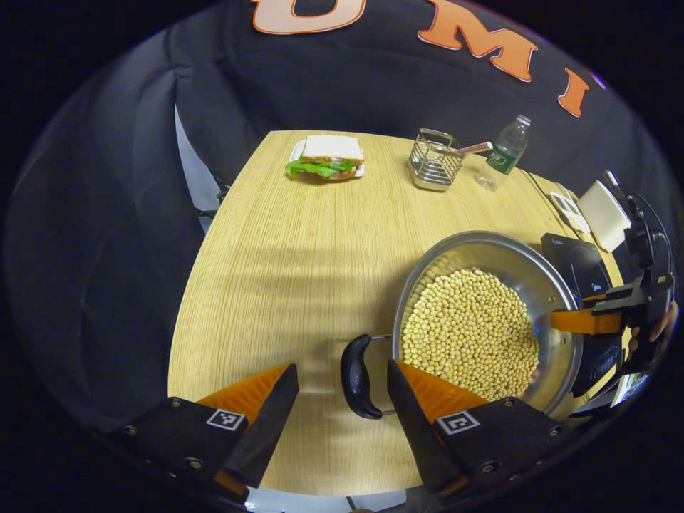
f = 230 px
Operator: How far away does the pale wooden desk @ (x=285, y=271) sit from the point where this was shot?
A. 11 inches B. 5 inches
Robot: A
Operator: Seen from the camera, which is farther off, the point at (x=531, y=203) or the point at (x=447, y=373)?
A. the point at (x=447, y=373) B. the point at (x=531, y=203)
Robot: B
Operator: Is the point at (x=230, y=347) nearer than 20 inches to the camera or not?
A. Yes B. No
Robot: A
